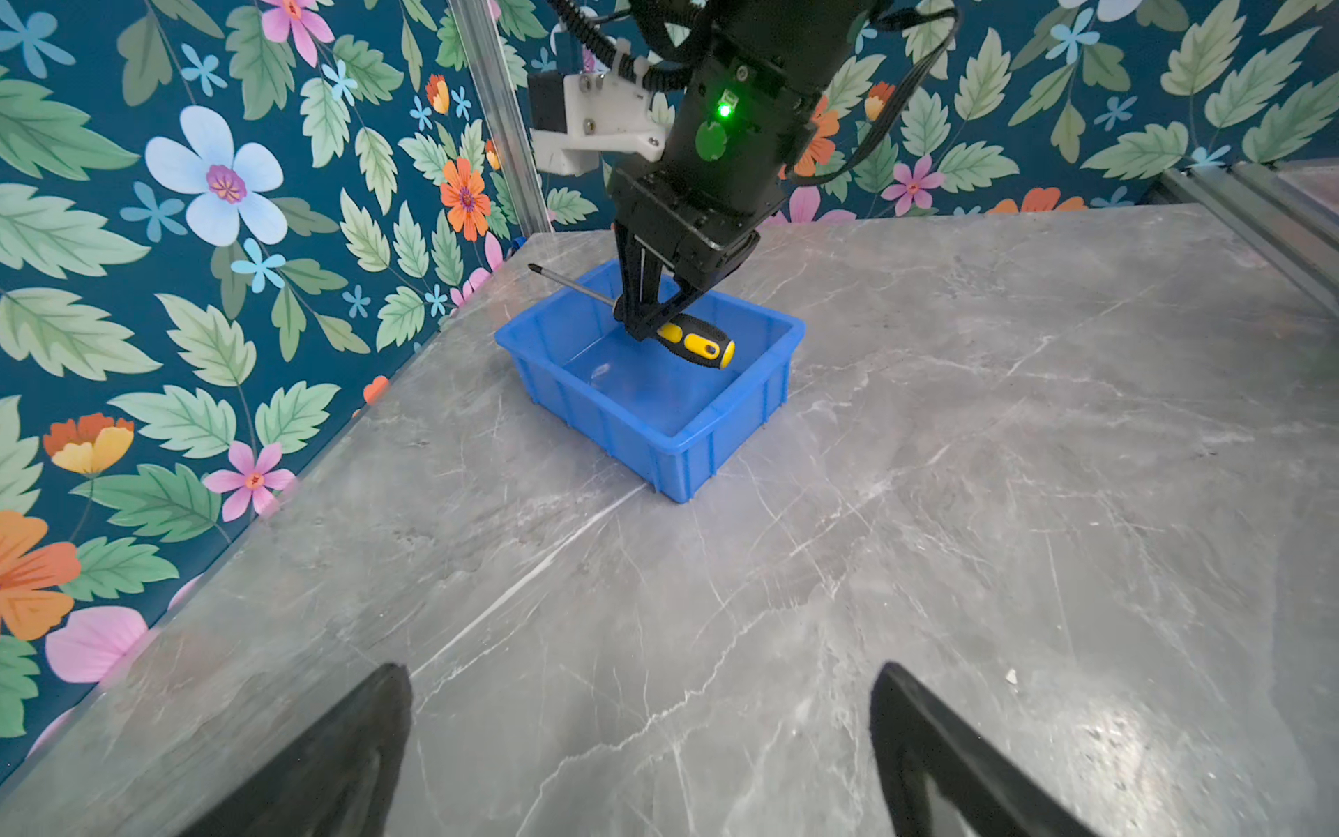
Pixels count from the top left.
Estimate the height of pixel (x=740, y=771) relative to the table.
0 mm

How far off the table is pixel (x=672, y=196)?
167 mm

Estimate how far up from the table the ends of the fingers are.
146 mm

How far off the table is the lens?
245 mm

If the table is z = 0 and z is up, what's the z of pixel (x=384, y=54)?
235 mm

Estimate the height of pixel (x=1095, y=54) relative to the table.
121 mm

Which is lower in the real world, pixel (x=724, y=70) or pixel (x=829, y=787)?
Pixel (x=829, y=787)

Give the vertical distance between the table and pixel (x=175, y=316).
136 mm

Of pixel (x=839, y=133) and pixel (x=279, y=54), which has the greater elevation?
Pixel (x=279, y=54)

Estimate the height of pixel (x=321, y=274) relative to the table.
108 mm

